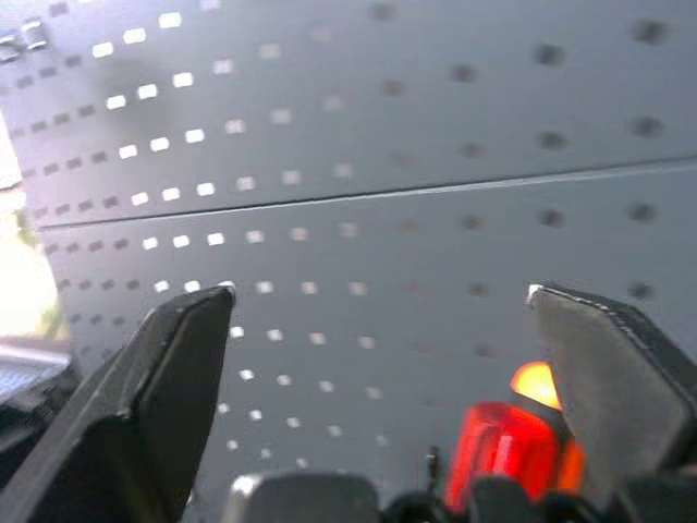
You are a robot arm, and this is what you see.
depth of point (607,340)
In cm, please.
That's 7 centimetres.
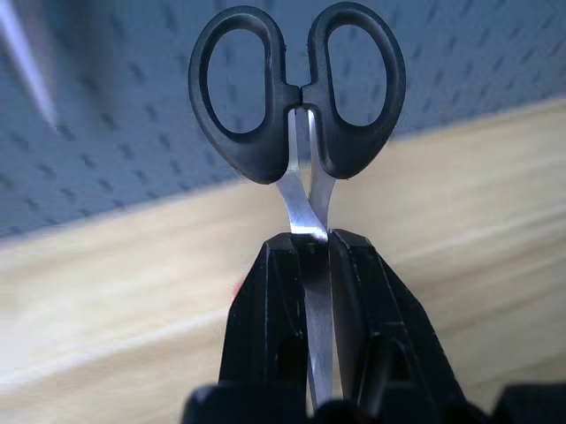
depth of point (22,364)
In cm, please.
That's 21 centimetres.
